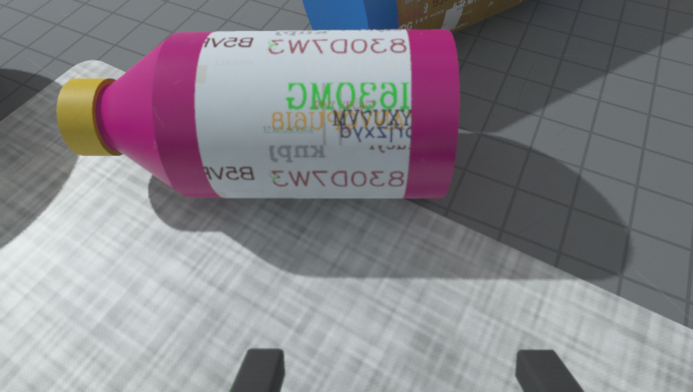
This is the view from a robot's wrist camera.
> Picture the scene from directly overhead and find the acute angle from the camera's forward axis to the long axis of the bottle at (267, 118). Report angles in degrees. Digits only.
86
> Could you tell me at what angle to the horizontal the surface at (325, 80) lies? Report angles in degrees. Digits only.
20
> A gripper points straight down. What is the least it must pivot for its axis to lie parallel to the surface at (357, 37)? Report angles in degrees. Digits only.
75
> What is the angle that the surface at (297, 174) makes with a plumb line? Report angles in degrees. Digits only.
10
